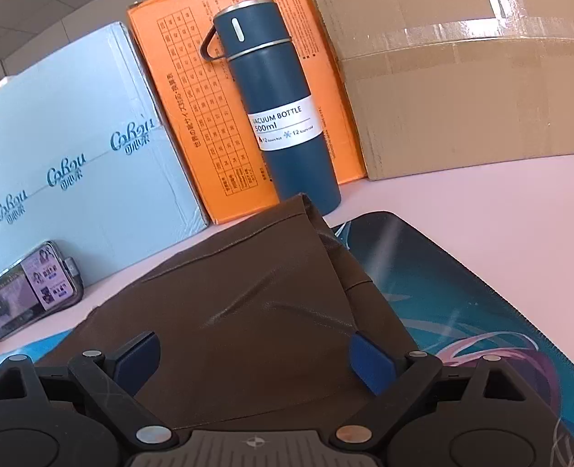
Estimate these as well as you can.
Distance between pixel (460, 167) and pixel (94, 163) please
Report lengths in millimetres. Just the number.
417
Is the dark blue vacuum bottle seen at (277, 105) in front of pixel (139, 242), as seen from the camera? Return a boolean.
true
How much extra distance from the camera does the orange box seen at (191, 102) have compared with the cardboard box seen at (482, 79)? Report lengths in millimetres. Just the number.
61
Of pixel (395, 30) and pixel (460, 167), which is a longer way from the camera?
pixel (460, 167)
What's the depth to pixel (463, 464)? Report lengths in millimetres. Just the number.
44
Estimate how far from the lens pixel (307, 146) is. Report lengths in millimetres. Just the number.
319
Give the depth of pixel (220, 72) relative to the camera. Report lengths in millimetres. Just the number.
343
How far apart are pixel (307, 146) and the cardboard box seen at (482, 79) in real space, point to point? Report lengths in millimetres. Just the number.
209
